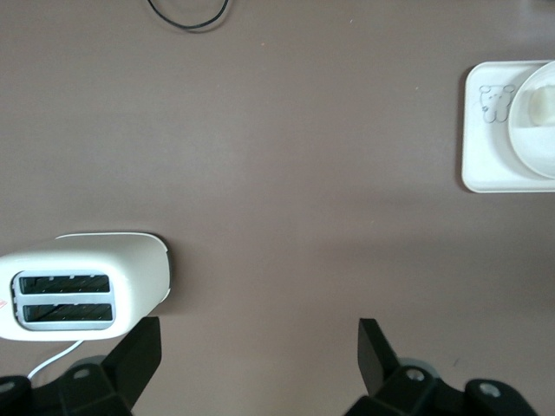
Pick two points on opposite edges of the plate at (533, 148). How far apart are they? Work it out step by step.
Physical size ≈ 15.9 cm
Edge pixels: (531, 75), (531, 169)
Size in the image = 169 - 75 = 94 px
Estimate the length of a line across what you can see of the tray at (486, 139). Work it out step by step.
Physical size ≈ 22.3 cm
Edge pixels: (506, 62), (508, 192)
Size in the image = √((508 - 506)² + (192 - 62)²) = 130 px
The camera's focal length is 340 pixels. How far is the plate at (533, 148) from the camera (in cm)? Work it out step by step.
Distance from the camera = focal length × physical size / size in the image = 340 × 15.9 / 94 = 57.5 cm
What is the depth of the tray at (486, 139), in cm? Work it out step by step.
Distance from the camera = focal length × physical size / size in the image = 340 × 22.3 / 130 = 58.3 cm
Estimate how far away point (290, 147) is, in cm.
59.4
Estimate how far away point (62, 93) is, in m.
0.591
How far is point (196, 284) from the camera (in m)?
0.623
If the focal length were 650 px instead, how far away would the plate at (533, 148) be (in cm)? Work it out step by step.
Distance from the camera = focal length × physical size / size in the image = 650 × 15.9 / 94 = 109.9 cm
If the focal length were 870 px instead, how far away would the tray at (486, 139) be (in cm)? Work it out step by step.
Distance from the camera = focal length × physical size / size in the image = 870 × 22.3 / 130 = 149.2 cm
